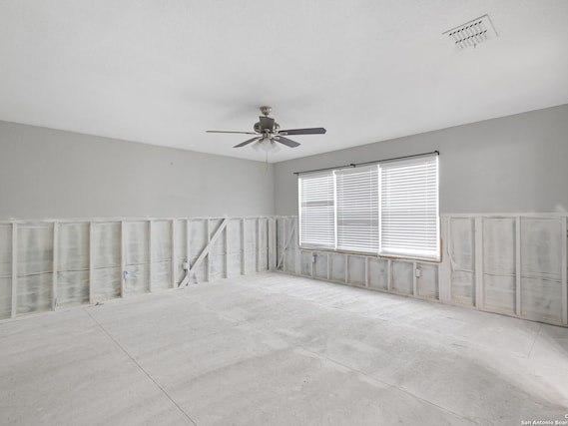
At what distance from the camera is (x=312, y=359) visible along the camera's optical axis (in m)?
3.17

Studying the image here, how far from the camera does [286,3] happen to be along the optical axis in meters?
2.09

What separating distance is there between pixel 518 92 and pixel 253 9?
135 inches

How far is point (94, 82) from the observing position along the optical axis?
3.30 m

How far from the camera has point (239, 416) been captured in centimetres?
229

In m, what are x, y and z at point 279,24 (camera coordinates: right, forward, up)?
(-0.04, 2.32, 1.48)

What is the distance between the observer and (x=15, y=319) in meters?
4.56

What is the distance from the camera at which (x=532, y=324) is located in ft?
13.4

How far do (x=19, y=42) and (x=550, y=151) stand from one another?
6200 mm

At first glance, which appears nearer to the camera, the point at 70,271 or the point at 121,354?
the point at 121,354

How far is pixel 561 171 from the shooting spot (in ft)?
13.2

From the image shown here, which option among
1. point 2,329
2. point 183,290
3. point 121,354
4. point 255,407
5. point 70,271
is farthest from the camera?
point 183,290

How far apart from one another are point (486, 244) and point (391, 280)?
178 centimetres

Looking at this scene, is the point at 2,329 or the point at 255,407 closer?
the point at 255,407

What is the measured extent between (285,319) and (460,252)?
310cm

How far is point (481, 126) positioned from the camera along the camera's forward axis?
4.68 meters

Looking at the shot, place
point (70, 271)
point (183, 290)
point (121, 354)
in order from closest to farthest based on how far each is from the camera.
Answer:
point (121, 354), point (70, 271), point (183, 290)

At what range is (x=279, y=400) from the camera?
248 cm

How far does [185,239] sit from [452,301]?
5.37 m

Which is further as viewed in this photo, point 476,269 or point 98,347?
point 476,269

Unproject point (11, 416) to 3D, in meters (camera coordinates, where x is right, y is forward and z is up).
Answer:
(-2.13, 2.35, -1.60)

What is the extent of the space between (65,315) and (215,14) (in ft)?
16.3

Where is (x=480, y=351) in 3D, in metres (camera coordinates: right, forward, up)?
(2.20, 3.29, -1.56)
